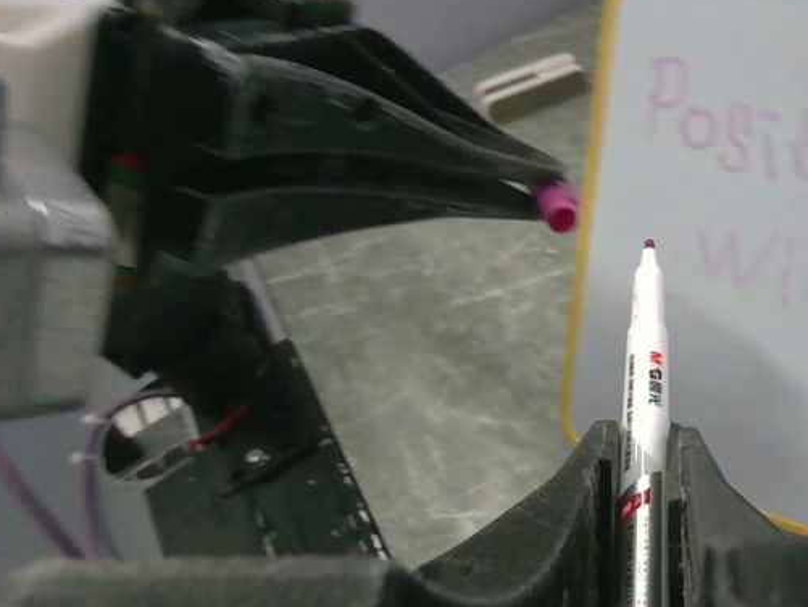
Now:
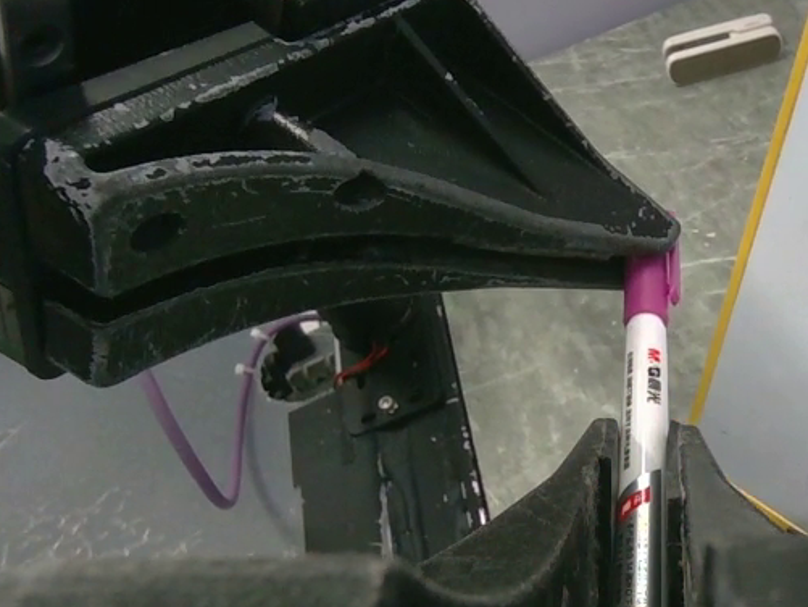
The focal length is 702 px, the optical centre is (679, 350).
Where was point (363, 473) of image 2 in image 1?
[241, 529]
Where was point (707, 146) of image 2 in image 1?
hidden
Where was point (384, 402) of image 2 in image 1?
[253, 456]
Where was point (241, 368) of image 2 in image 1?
[78, 457]
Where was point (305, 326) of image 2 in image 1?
[148, 402]
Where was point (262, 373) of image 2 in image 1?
[104, 459]
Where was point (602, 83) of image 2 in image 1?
hidden
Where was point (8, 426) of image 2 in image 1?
out of view
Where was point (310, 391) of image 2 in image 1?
[166, 464]
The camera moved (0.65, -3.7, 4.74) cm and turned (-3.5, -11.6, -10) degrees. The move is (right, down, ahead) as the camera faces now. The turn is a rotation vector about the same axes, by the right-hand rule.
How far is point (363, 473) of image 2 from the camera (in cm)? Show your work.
Match in image 1: (241, 529)
Lens distortion: small
Corrected for the turn = (241, 529) rotated by (3.5, 11.6, 10) degrees = (404, 411)
Shift in y = 411 − 473 = -62 px
Pixels from centre = 411 − 350 = 61 px
Depth = (focal length × move down − pixels from centre × move ahead) ÷ shift = (702 × (-3.7) − 61 × 4.74) ÷ (-62) = (-2597.4 − 289.14) ÷ (-62) = -2886.54 ÷ (-62) = 46.6 cm
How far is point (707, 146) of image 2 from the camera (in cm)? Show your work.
Match in image 1: hidden, so can't triangulate
Depth ≈ 58.7 cm
